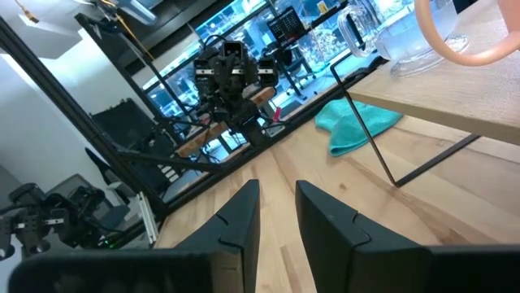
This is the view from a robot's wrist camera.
Query: Would you say the orange mug is left or right of the gripper? Answer in JSON.
Result: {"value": "right"}
Query: How far does the camera sit from the orange mug? (in centimeters) No need to be exact. Answer in JSON.
Result: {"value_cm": 13}
Query: To aim the TCP right at the orange mug, is that up or down in the image? Answer in JSON.
Result: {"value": "up"}
